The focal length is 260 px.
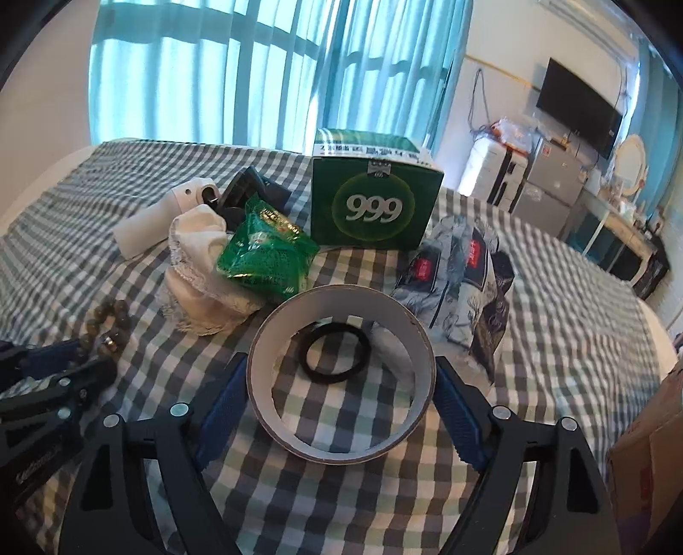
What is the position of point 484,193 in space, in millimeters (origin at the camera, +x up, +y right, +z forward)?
(518, 797, 1246)

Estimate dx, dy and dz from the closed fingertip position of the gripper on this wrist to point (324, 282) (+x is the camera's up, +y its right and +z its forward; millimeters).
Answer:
(40, -12, 49)

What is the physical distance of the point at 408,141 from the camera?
19.0cm

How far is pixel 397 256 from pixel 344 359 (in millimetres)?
100

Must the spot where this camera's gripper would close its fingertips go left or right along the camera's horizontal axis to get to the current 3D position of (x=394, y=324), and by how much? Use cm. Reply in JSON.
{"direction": "right", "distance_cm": 2.4}

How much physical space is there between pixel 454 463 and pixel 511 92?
192.3 centimetres

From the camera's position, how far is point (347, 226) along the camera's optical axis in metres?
0.188

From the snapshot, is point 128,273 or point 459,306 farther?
point 128,273

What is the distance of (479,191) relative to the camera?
125.0 centimetres

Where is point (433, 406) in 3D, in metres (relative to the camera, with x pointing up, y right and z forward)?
(-0.064, 0.050, 0.126)

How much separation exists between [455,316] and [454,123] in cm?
177.4

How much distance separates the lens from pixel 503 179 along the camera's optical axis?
1.147 m

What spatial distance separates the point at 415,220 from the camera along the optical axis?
0.184m

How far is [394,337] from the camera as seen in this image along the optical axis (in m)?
0.138

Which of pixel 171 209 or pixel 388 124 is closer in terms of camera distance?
pixel 171 209

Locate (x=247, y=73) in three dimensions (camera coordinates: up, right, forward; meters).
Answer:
(0.958, -0.419, 0.841)

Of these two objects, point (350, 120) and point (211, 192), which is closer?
point (211, 192)

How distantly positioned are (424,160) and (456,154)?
1.694m

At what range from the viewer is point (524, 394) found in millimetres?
129

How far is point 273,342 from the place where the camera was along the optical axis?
0.384ft

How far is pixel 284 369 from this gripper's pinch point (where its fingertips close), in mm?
32

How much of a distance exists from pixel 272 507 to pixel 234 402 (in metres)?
0.054

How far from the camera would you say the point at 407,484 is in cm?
9.7

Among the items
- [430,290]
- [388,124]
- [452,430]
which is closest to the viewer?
[452,430]

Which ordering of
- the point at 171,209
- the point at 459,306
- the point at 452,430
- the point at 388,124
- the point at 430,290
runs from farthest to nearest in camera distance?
the point at 388,124, the point at 171,209, the point at 430,290, the point at 459,306, the point at 452,430

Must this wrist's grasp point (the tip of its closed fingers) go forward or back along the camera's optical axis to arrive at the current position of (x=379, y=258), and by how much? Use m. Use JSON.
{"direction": "forward", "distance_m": 0.074}

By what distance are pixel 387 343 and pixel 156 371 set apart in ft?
0.430
